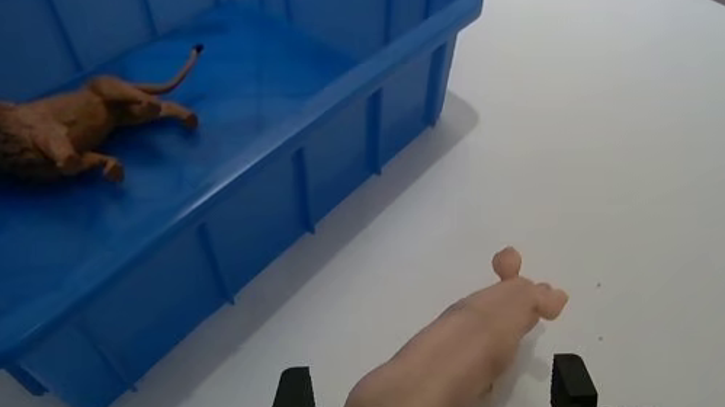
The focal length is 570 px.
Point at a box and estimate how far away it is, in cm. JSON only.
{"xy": [455, 5], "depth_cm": 25.0}
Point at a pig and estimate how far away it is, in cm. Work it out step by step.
Position in the image: (455, 353)
Edges: (408, 340), (480, 403)
Apparent span = √((480 − 408)² + (403 − 340)²) = 96 px
Physical span ≈ 3.1 cm
Distance from the camera = focal length × physical span / apparent span = 570 × 3.1 / 96 = 18.4 cm
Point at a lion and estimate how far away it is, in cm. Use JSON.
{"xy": [63, 130], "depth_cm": 23.6}
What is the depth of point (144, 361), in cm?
20.4
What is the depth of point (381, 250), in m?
0.25
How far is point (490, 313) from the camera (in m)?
0.19
